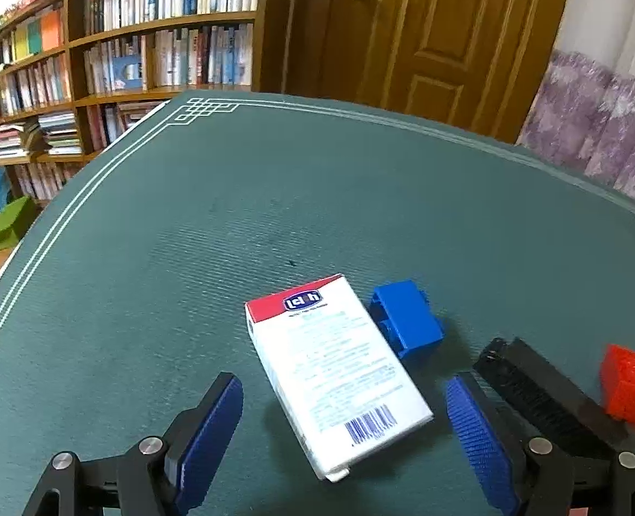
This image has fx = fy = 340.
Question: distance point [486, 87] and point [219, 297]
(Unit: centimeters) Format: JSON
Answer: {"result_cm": 116.8}

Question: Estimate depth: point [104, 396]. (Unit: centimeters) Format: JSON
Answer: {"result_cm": 12.6}

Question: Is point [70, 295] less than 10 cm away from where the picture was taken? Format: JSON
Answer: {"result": false}

